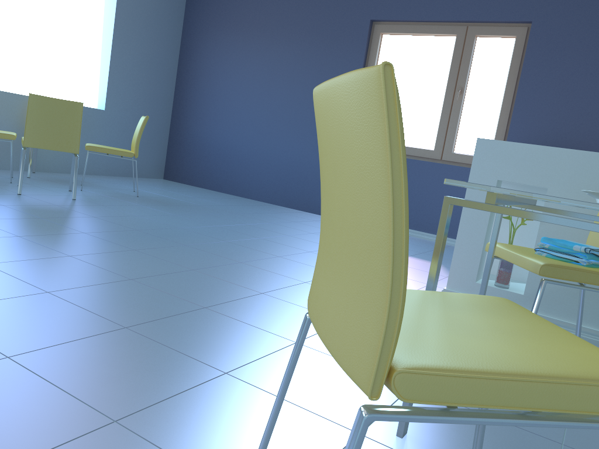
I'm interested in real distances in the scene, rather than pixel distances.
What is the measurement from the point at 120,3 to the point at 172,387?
209 inches

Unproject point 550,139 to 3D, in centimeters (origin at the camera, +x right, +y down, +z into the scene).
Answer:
(206, -70, 426)

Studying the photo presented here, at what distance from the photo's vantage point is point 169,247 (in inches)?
108

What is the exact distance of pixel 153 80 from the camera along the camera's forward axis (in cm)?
609

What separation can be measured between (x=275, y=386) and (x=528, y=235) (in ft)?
6.09

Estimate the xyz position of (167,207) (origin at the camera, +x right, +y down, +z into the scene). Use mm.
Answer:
(-1064, -139, 4165)

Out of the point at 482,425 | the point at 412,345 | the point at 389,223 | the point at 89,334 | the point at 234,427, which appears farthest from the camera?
the point at 89,334

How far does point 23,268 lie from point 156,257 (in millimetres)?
623

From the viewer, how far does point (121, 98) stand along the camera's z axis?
576 centimetres

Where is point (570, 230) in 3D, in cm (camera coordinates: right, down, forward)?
(117, 3, 225)

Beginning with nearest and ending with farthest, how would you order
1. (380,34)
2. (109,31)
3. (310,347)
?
1. (310,347)
2. (380,34)
3. (109,31)

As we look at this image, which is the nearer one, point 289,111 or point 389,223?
point 389,223

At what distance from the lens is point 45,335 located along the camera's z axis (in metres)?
1.40

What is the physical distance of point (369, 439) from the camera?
1145 millimetres

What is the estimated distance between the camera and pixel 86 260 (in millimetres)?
2212

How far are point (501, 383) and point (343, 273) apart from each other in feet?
0.76

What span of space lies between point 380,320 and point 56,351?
3.41 ft

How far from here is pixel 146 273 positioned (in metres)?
2.16

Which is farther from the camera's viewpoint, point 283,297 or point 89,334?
point 283,297

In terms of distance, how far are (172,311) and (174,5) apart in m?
5.33

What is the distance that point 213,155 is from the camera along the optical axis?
610 cm

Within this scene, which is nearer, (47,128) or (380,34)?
(47,128)

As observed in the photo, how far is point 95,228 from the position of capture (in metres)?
2.90
